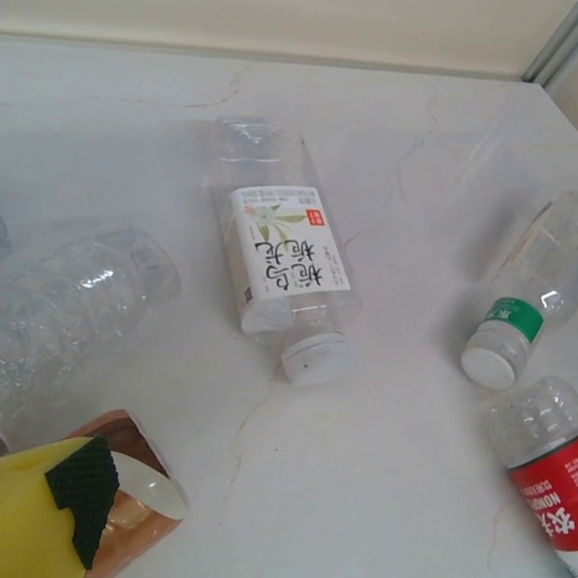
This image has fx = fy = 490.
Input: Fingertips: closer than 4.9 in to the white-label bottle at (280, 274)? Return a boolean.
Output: False
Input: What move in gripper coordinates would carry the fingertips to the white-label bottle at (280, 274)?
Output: 1.5 in left / 1.9 in down / 7.4 in forward
